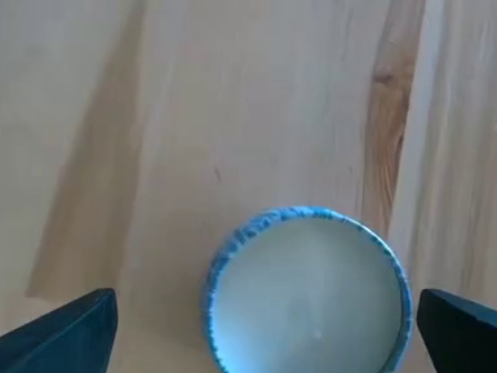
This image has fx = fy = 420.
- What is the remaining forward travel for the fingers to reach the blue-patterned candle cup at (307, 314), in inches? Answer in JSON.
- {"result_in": 0.3}
